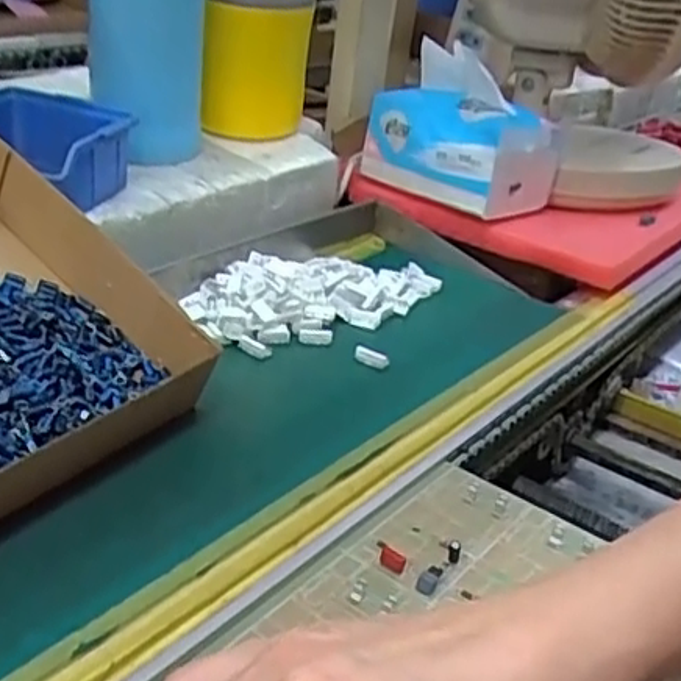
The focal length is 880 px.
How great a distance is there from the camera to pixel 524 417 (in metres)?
0.530

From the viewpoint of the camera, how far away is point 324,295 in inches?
22.31

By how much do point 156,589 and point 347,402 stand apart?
0.193 metres

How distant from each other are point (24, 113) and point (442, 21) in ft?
1.840

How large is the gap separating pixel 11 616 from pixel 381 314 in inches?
12.54

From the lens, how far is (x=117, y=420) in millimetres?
377

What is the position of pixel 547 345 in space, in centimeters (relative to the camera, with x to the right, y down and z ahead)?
(13.5, 0.4, 57.9)

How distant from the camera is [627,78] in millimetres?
742

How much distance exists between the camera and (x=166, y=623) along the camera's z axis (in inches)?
12.89

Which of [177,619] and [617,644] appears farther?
[177,619]

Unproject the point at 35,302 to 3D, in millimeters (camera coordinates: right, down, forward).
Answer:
(-159, -20, 450)

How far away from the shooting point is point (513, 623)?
0.807 feet

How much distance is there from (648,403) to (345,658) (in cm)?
53.6

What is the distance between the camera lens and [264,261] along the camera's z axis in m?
0.574

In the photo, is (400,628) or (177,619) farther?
(177,619)

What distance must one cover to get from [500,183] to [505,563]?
351 mm

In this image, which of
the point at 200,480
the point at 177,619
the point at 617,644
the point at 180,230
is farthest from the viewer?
the point at 180,230

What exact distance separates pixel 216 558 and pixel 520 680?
16.0 centimetres

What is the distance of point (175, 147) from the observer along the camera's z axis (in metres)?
0.629

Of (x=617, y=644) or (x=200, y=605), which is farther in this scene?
(x=200, y=605)

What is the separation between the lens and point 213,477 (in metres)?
0.422

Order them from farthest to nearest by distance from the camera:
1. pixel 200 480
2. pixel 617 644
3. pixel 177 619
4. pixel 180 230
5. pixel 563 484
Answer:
pixel 563 484, pixel 180 230, pixel 200 480, pixel 177 619, pixel 617 644

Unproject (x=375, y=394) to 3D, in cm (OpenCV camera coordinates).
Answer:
(2.0, 3.2, 51.5)
